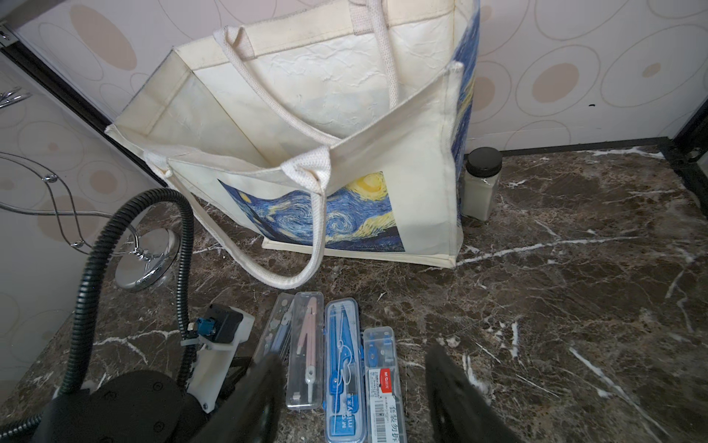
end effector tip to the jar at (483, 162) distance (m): 0.313
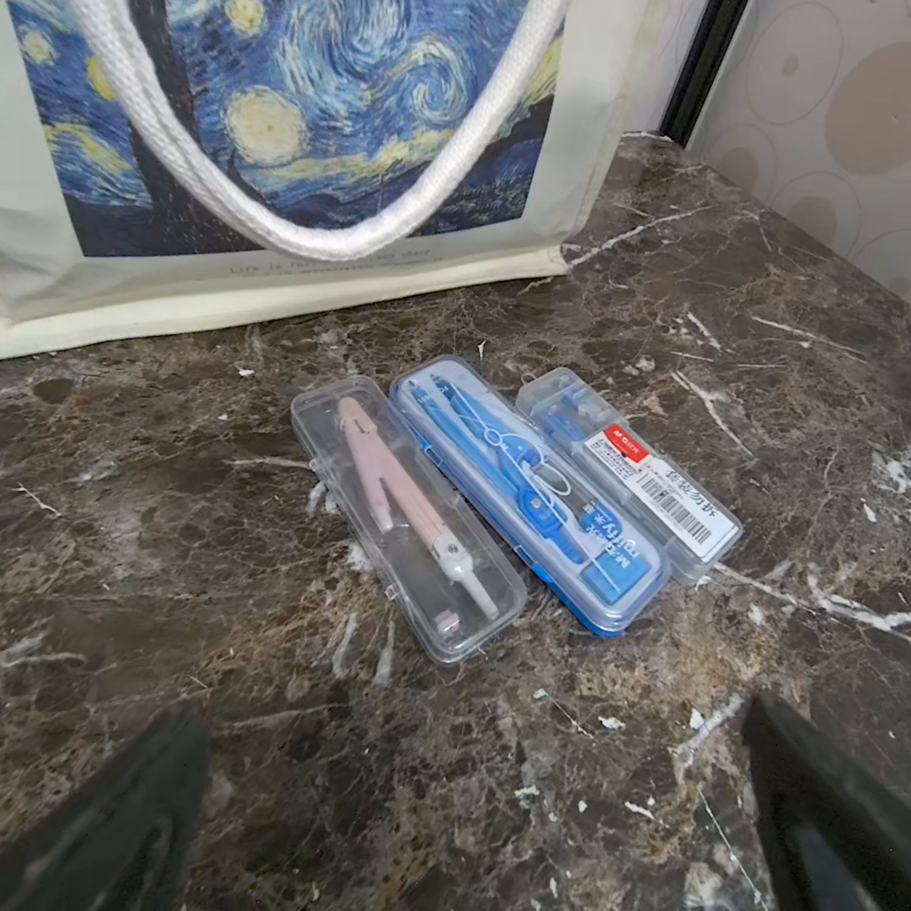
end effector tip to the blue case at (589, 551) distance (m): 0.149
